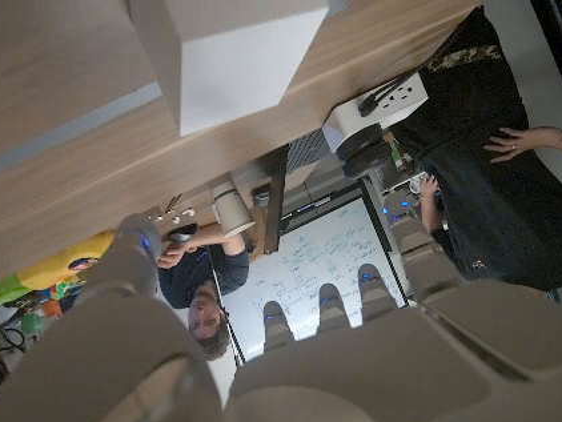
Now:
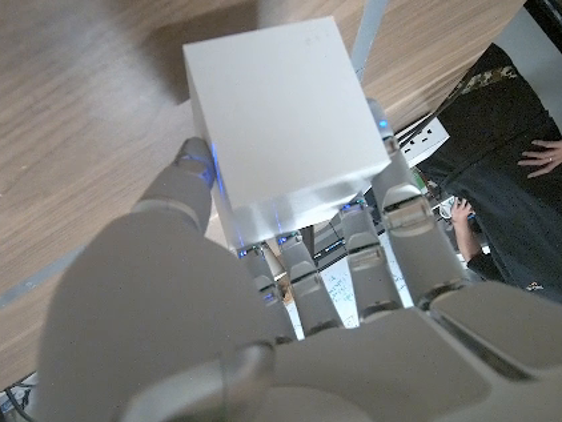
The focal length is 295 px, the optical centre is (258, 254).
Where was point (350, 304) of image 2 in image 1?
[314, 266]
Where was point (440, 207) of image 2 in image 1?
[410, 181]
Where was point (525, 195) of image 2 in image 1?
[485, 179]
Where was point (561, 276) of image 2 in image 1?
[502, 257]
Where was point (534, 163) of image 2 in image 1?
[498, 149]
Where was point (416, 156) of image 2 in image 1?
[393, 113]
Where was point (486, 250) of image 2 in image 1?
[445, 227]
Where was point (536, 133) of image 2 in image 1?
[505, 120]
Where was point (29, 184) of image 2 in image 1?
out of view
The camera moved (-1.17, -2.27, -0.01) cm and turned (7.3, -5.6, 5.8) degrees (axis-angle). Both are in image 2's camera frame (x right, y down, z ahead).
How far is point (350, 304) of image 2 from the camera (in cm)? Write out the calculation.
Same point in image 1: (314, 266)
Lens distortion: small
Without the rotation = (314, 266) rotated by (-7.3, 5.6, -5.8) degrees = (348, 297)
Shift in y = 297 − 304 = -7 px, too small to triangulate
Depth ≈ 193.1 cm
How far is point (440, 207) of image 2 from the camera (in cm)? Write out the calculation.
Same point in image 1: (410, 181)
Lens distortion: small, but non-square pixels can throw off triangulation
Depth ≈ 176.6 cm
